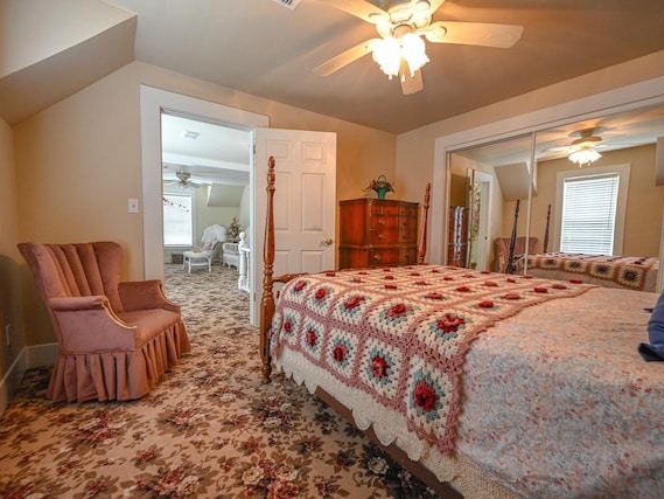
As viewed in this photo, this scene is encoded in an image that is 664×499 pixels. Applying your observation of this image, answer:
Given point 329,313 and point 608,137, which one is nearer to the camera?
point 329,313

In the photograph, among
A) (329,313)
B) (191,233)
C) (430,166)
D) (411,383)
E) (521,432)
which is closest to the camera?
(521,432)

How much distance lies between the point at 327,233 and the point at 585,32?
249 centimetres

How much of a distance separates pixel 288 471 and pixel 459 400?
866 millimetres

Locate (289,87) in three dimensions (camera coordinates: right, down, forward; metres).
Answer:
(-0.40, -1.56, 2.76)

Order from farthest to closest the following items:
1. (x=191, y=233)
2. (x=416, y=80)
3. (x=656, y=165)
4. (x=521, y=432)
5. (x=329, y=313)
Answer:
(x=191, y=233)
(x=656, y=165)
(x=416, y=80)
(x=329, y=313)
(x=521, y=432)

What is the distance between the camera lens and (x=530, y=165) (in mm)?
2910

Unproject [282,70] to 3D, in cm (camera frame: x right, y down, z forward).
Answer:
(-42, -154, 248)

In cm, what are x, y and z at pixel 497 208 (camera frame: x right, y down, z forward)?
(188, -46, 327)

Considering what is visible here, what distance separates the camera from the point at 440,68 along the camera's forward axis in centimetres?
240

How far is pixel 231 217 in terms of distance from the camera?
9044 mm

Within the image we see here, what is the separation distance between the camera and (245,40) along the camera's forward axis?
2.09 m

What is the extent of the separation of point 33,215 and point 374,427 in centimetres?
271

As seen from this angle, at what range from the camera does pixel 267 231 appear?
208 centimetres

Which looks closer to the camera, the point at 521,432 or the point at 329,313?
the point at 521,432

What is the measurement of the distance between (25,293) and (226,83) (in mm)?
2338

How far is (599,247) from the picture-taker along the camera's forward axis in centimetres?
256

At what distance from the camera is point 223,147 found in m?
4.94

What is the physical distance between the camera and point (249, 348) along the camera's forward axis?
2572 millimetres

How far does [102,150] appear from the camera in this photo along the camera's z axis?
2284 millimetres

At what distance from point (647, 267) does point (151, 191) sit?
4.04 metres

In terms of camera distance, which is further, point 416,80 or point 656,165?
point 656,165

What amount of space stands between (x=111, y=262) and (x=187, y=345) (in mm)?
864
